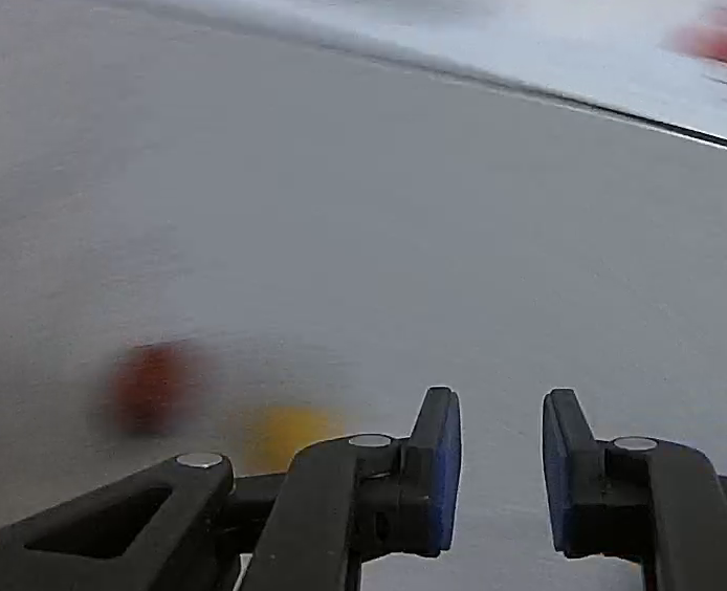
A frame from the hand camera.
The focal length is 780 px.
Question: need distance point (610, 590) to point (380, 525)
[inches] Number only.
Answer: 6.8

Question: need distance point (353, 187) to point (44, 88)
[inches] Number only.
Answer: 5.0

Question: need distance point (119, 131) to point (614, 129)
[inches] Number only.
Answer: 8.7

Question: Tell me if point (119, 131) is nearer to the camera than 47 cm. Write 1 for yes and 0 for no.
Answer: 1

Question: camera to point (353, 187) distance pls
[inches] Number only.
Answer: 11.7

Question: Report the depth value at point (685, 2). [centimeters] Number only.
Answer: 39.1

